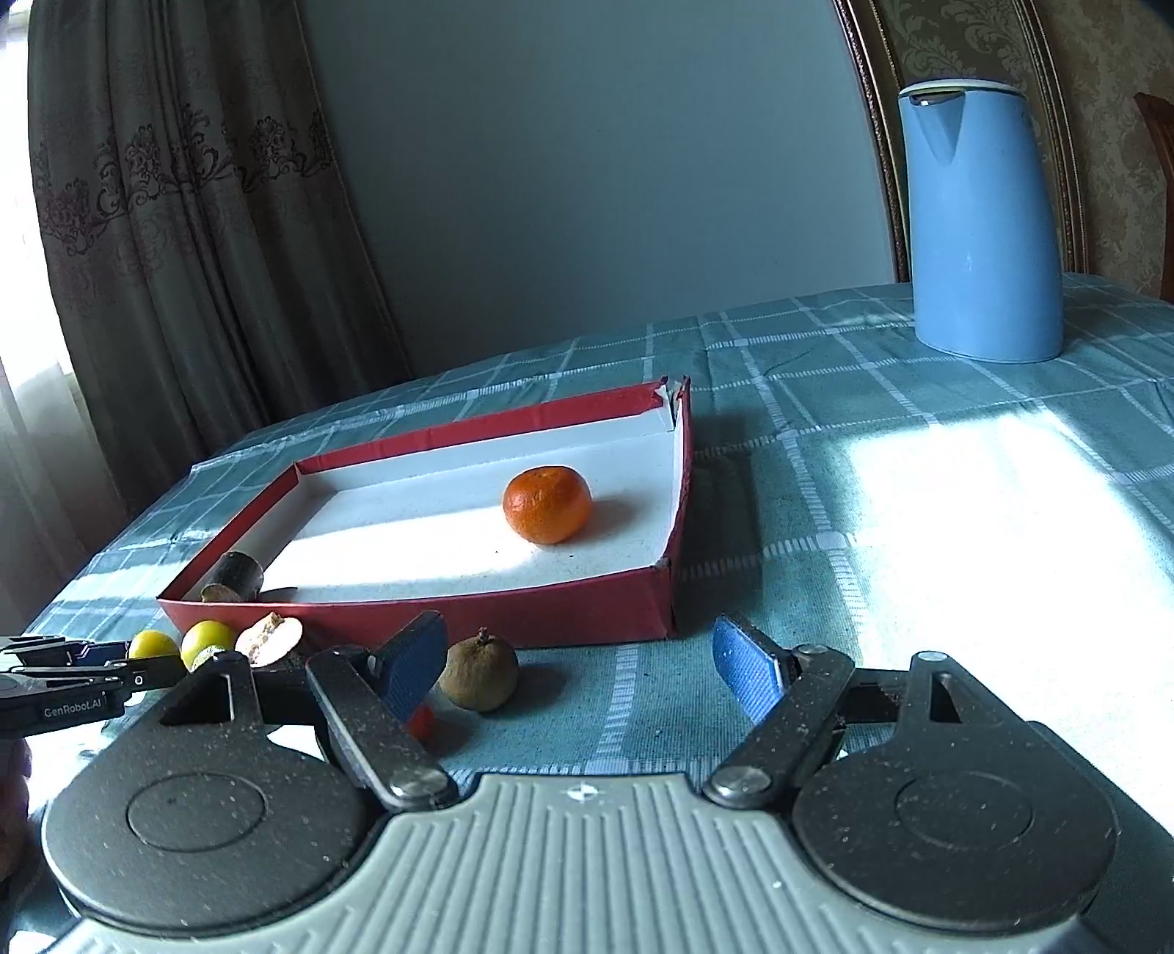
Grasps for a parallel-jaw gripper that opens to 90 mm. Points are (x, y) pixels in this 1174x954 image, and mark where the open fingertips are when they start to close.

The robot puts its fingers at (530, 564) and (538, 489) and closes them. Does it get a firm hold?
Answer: Yes

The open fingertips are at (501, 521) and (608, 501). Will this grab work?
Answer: Yes

